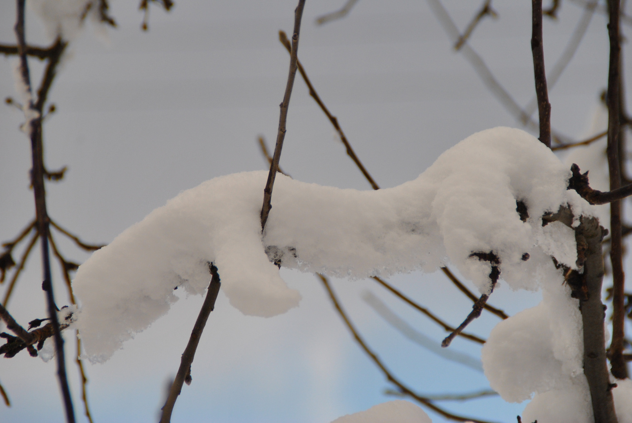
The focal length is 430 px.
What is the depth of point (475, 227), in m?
0.26
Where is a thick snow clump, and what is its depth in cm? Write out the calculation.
Location: (331, 234)
Edge pixels: (73, 282), (574, 192)
Span in pixels = √((574 - 73)² + (282 - 192)²) = 509 px
Physical span ≈ 36.0 cm
Distance = focal length × physical span / span in pixels = 430 × 36.0 / 509 = 30.4 cm
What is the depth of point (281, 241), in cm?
30.2
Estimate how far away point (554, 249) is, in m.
0.31
